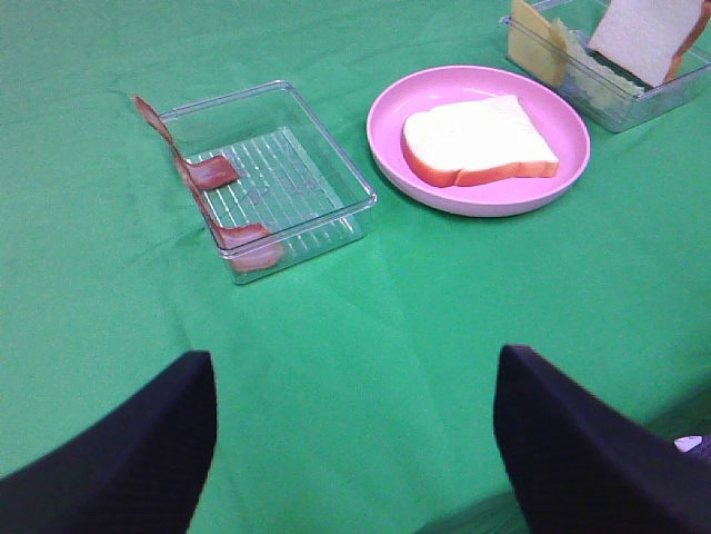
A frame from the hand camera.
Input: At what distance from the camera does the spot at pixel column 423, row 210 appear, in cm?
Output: Around 49.9cm.
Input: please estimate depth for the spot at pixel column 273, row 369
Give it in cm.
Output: Around 39.4cm.
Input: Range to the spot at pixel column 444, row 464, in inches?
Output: Around 13.9in.
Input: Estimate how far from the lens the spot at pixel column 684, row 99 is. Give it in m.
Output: Around 0.597m.
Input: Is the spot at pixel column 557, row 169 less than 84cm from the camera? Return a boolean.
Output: True
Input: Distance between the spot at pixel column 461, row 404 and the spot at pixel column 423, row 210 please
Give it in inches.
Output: Around 7.3in.
